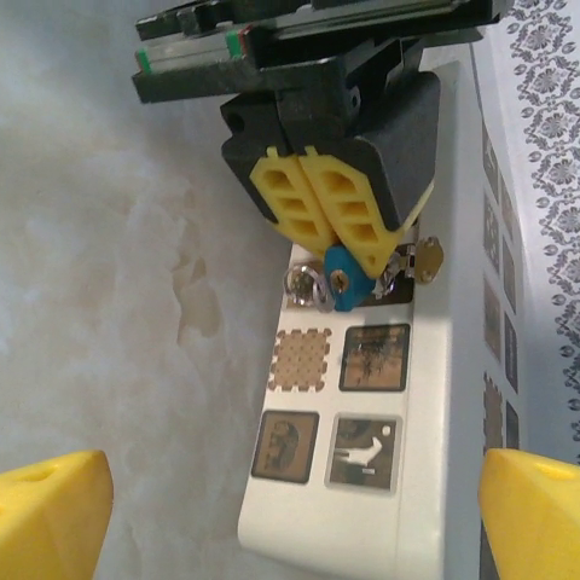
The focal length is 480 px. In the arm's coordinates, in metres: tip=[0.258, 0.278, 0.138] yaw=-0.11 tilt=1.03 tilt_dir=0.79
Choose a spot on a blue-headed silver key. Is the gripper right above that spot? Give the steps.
Blue-headed silver key: at (344, 280)
Going straight down, the gripper lands at: (52, 457)
Error right in the picture: about 0.056 m
Error up in the picture: about 0.060 m
Picture right, in the arm's axes = (cos(yaw), sin(yaw)) = (cos(-0.11), sin(-0.11)) = (0.994, -0.110)
Picture up, in the arm's axes = (-sin(yaw), cos(yaw)) = (0.110, 0.994)
Move = error right * picture right + error up * picture up = 0.056 * (0.994, -0.110) + 0.060 * (0.110, 0.994) = (0.062, 0.053) m
New position = tip + move = (0.258, 0.278) + (0.062, 0.053) = (0.320, 0.331) m
Distance to move = sqrt(0.062^2 + 0.053^2) = 0.082 m
Lined up (within 0.02 m)? 0.082 >= 0.02, so no
